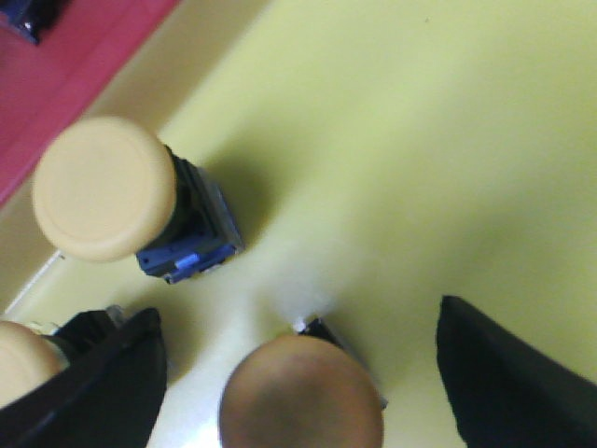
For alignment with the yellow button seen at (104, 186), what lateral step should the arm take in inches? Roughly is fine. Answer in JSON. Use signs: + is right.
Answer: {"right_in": -2}
